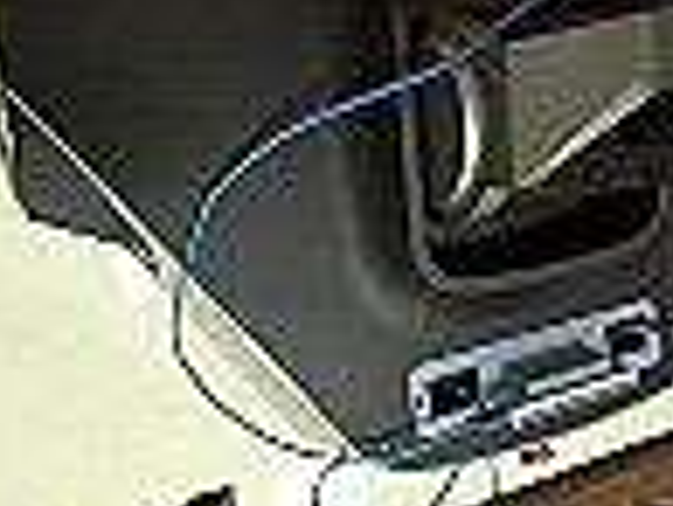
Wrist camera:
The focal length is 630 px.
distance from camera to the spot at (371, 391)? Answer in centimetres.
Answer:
42.8 centimetres
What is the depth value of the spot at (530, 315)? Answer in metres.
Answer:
0.474 metres
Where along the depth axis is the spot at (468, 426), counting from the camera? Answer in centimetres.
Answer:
43.7 centimetres
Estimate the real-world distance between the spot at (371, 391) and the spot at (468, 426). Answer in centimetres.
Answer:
7.3 centimetres
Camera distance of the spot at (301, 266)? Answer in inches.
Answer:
15.8 inches
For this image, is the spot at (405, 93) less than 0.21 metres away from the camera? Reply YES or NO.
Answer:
NO
